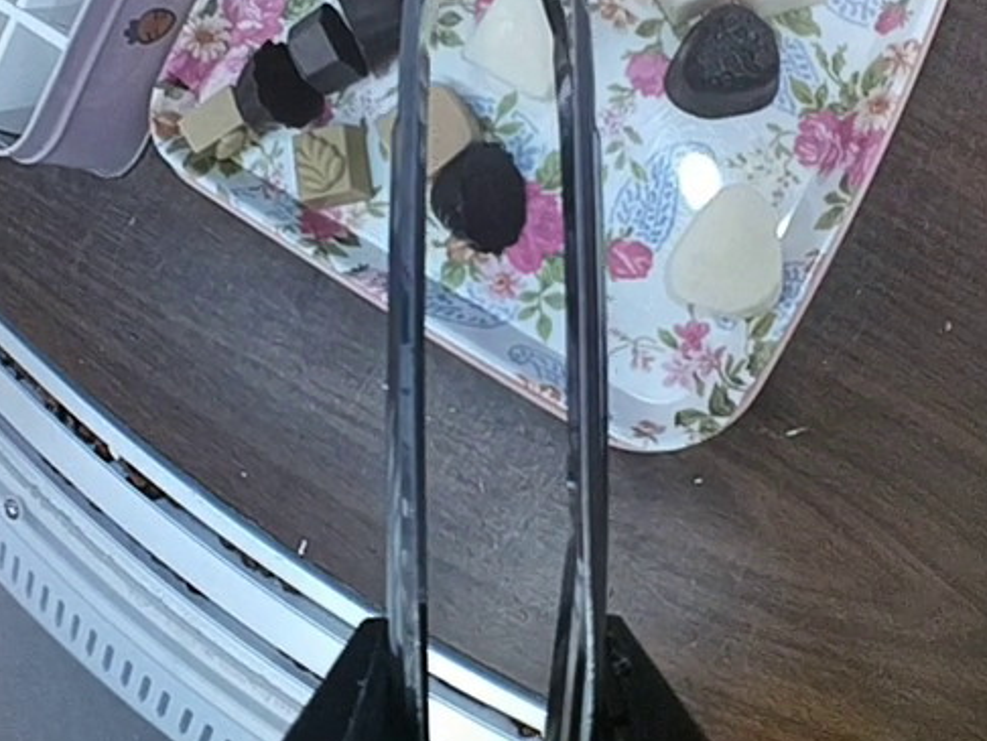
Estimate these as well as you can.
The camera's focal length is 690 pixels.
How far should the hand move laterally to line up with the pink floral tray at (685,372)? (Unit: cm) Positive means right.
+5.6
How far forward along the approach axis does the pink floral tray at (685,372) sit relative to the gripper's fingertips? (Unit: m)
0.099
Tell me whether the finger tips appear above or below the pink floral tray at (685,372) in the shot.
below
